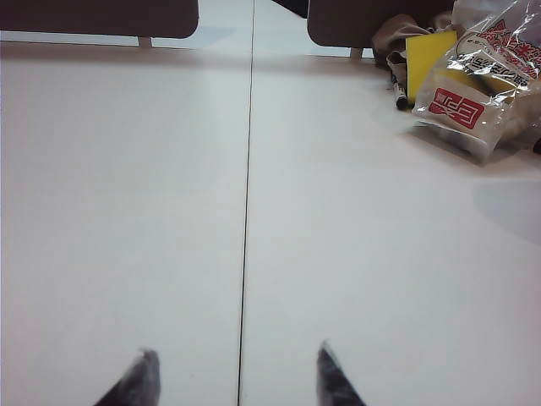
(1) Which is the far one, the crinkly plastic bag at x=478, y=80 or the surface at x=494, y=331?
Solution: That would be the crinkly plastic bag at x=478, y=80.
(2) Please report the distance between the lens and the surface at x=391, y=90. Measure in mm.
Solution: Somewhere near 626 mm.
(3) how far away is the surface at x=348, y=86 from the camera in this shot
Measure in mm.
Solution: It's about 629 mm away.
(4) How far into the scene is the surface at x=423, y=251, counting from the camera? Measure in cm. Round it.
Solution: Around 31 cm.
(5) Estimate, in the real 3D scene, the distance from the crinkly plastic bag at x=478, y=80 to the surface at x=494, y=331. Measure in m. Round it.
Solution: Around 0.31 m, point to point.
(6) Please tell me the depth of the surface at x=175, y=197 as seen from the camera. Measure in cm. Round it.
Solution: 35 cm.
